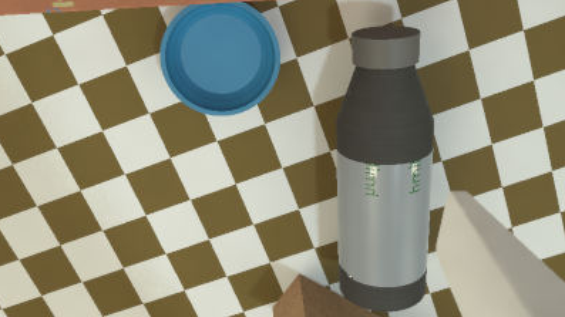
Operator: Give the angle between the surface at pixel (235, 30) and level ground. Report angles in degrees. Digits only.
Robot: 0
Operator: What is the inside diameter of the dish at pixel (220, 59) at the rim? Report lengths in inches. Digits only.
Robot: 2.1
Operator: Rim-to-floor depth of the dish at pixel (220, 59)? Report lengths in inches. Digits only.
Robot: 0.3
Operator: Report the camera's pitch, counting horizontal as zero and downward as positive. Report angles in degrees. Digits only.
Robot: 67
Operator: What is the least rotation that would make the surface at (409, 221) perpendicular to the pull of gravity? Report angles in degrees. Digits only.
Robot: 21
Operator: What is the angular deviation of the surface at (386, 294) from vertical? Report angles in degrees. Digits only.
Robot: 84
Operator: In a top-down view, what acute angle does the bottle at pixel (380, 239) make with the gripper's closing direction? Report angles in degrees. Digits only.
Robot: 84
